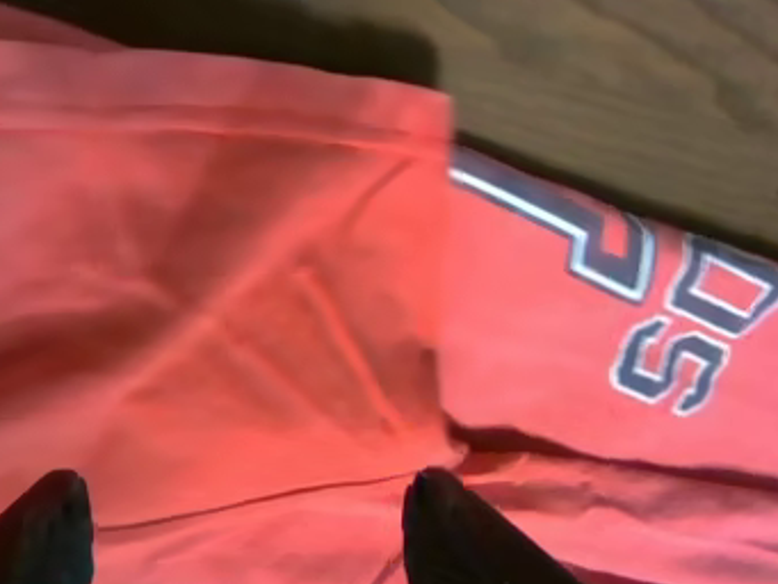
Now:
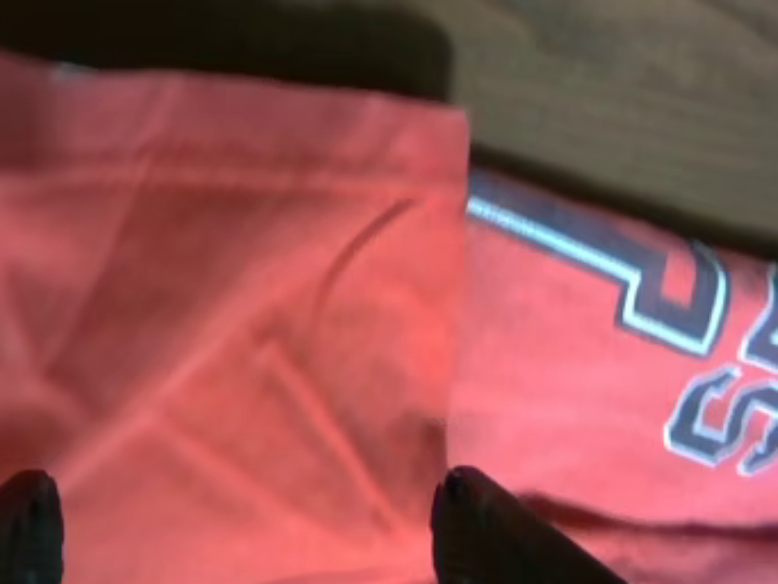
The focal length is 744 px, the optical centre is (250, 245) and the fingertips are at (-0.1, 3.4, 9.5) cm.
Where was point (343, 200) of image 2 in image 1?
[363, 155]
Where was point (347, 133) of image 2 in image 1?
[367, 106]
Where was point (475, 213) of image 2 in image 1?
[457, 176]
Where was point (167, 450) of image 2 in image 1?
[225, 352]
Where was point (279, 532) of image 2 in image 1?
[309, 431]
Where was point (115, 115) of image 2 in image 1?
[208, 82]
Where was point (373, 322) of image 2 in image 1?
[382, 258]
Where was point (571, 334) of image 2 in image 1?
[532, 279]
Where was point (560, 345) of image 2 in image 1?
[524, 289]
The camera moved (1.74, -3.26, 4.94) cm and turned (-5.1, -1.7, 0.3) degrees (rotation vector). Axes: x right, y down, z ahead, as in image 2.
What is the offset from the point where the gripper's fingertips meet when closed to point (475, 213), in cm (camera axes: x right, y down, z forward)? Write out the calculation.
Same point in image 1: (457, 176)
Lens distortion: small
Without the rotation = (457, 176) rotated by (5.1, 1.7, -0.3) degrees = (483, 106)
Shift in y = 106 - 213 = -107 px
Pixels from centre = 106 - 245 = -139 px
Depth = (focal length × move down - pixels from centre × move ahead) / shift = (744 × (-3.26) - (-139) × 4.94) / (-107) = (-2425.44 - (-686.66)) / (-107) = -1738.78 / (-107) = 16.3 cm
Right of the camera = (x - centre x) × depth / focal length = (475 - 250) × 16.3 / 744 = 4.9 cm
Down from the camera = (y - centre y) × depth / focal length = (213 - 245) × 16.3 / 744 = -0.7 cm
Offset = (right, down, depth) - fingertips = (4.9, -0.7, 16.3) - (-0.1, 3.4, 9.5) = (5.0, -4.1, 6.8) cm
Would the fingertips close on that exact spot? no
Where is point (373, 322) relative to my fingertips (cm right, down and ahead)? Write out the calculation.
Same point in image 1: (382, 258)
Lens distortion: small
Without the rotation = (382, 258) rotated by (5.1, 1.7, -0.3) degrees = (405, 191)
Shift in y = 191 - 322 = -131 px
Pixels from centre = 191 - 245 = -54 px
Depth = (focal length × move down - pixels from centre × move ahead) / shift = (744 × (-3.26) - (-54) × 4.94) / (-131) = (-2425.44 - (-266.76)) / (-131) = -2158.68 / (-131) = 16.5 cm
Right of the camera = (x - centre x) × depth / focal length = (373 - 250) × 16.5 / 744 = 2.7 cm
Down from the camera = (y - centre y) × depth / focal length = (322 - 245) × 16.5 / 744 = 1.7 cm
Offset = (right, down, depth) - fingertips = (2.7, 1.7, 16.5) - (-0.1, 3.4, 9.5) = (2.8, -1.7, 7.0) cm
Would the fingertips close on that exact spot? no
